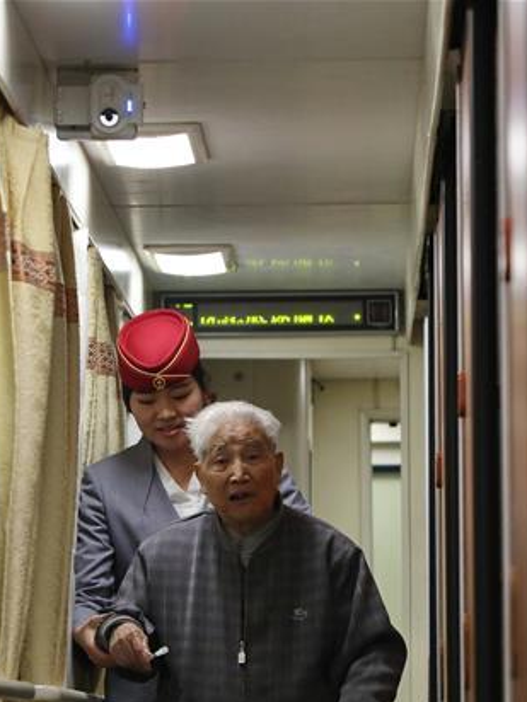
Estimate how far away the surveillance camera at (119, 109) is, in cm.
478.1
